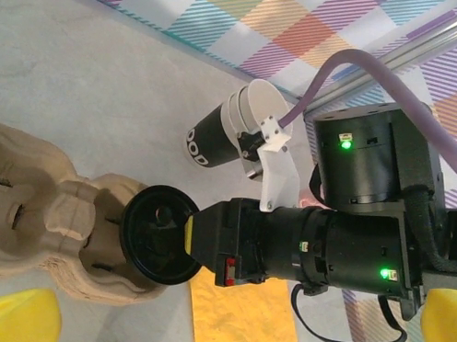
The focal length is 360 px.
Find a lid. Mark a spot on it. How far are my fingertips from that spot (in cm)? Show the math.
Where the fingertips would meet: at (241, 308), depth ≈ 9.3 cm
Lid: at (156, 216), depth ≈ 32.6 cm
Ahead = object depth − fingertip depth = 32.6 − 9.3 = 23.3 cm
Right of the fingertips ≈ -7.5 cm
Down from the fingertips ≈ 0.5 cm
Total distance = √(ahead² + right² + down²) = √(23.3² + (-7.5)² + 0.5²) = 24.5 cm
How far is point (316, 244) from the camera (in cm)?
24.8
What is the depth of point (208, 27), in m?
0.615
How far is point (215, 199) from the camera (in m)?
0.540
